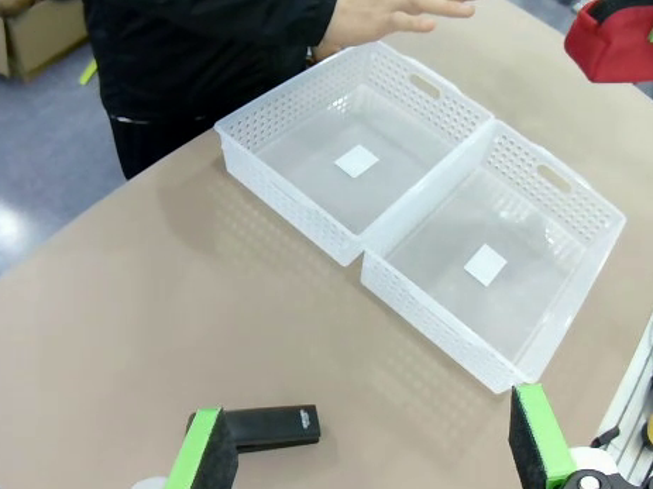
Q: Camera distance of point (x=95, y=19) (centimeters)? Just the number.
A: 57.5
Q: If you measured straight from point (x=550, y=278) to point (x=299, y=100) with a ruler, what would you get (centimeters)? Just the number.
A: 38.7
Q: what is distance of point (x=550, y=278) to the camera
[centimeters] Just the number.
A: 59.1
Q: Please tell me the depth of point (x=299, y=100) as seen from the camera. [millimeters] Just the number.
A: 640
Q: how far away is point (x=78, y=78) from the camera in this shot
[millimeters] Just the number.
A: 1979
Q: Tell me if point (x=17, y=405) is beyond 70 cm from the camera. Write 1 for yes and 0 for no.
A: 0
